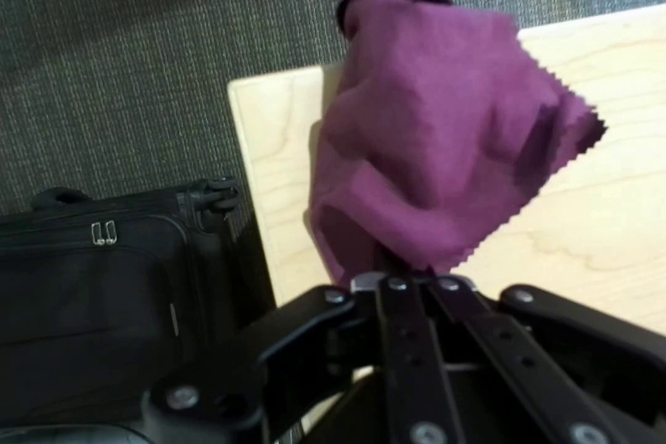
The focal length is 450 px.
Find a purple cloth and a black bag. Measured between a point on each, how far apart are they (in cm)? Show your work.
Purple cloth: pixel (454, 127), depth ≈ 14.0 cm
Black bag: pixel (78, 290), depth ≈ 66.9 cm
Offset in the image plane ≈ 41.7 cm
Depth offset = 66.9 − 14.0 = 52.9 cm
Total distance = √(offset in the image plane² + depth offset²) = √(41.7² + 52.9²) = 67.4 cm
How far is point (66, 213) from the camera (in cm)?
68.5
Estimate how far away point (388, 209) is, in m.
0.143
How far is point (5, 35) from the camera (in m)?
0.810
